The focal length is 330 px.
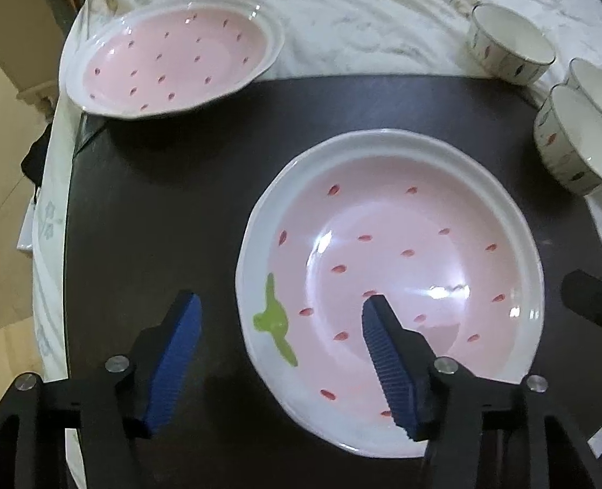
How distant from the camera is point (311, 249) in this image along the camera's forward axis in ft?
0.66

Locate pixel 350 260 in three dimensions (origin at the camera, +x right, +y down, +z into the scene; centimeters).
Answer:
(3.1, 1.0, 20.5)

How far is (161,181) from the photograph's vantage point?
221mm

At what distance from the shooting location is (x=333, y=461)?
17.6 cm

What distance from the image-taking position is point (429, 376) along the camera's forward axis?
0.08m

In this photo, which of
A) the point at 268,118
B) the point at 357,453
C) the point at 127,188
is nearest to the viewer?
the point at 357,453

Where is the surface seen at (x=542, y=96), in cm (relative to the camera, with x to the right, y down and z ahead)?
(30.2, -17.0, 29.7)

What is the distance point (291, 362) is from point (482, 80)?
1.129 ft

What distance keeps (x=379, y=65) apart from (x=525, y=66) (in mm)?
169

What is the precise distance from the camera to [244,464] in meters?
0.17

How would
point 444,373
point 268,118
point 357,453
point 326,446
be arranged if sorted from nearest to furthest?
point 444,373 → point 357,453 → point 326,446 → point 268,118

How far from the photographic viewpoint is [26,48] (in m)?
0.47

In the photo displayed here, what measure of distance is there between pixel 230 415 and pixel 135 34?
360mm

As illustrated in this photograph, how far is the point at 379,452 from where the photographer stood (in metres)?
0.14

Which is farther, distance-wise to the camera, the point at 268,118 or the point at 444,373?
the point at 268,118

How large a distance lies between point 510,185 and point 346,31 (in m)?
0.23

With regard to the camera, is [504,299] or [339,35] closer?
[504,299]

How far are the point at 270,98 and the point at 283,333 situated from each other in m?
0.19

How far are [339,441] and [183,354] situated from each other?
96mm

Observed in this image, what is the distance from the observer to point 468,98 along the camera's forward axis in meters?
0.28

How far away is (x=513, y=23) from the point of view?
0.945ft

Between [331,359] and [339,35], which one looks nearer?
[331,359]

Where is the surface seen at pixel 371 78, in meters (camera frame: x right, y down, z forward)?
(0.067, -0.150, 0.274)
